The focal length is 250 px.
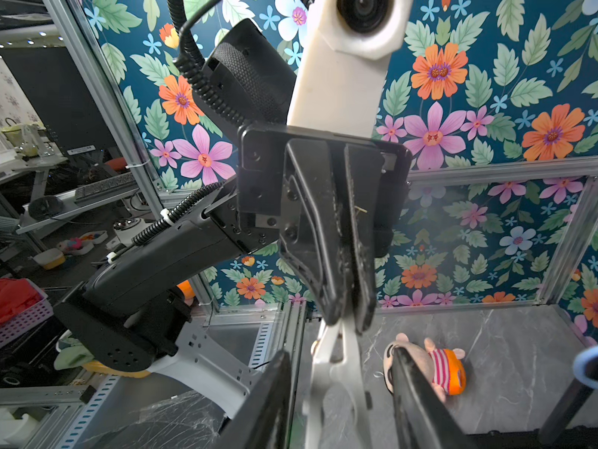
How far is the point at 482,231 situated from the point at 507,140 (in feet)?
0.715

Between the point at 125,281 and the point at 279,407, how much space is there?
0.856ft

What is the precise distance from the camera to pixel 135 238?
0.910 ft

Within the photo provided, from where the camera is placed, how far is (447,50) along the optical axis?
41.1cm

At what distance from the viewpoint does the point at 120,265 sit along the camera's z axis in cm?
27.7

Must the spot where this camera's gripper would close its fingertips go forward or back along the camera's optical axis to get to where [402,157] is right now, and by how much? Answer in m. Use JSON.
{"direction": "forward", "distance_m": 0.054}

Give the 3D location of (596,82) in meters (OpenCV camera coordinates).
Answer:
(0.551, -0.246, 0.386)

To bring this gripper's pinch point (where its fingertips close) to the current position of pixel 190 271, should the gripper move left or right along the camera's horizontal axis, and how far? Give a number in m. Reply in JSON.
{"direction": "left", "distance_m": 0.121}

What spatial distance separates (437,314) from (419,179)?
379 mm

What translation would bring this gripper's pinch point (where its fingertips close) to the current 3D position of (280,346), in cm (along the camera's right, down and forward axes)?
(-5.8, 26.0, 61.1)

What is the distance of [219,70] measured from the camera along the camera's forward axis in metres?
0.189

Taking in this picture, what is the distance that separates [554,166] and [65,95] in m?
1.072

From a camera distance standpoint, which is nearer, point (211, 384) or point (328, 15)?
point (328, 15)

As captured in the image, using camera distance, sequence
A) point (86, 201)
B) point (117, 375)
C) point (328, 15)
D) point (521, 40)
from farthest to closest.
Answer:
point (86, 201)
point (117, 375)
point (521, 40)
point (328, 15)

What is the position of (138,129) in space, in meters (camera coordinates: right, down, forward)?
(-0.341, -0.193, 0.593)

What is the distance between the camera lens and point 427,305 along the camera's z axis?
72.3cm

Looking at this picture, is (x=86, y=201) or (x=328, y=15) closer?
(x=328, y=15)

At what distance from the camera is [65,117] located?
0.656 meters

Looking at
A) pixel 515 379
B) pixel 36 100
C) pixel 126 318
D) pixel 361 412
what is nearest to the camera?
pixel 361 412

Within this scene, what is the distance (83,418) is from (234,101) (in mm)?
828

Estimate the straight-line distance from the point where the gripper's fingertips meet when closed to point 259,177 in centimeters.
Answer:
9.3

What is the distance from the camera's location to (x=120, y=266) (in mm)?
278

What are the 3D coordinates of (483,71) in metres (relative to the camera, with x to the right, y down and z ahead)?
(0.339, -0.263, 0.414)

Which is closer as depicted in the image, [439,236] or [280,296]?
[439,236]

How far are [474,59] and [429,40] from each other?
0.089 meters

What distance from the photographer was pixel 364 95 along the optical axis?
132mm

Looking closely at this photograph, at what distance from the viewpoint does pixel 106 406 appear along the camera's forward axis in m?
0.684
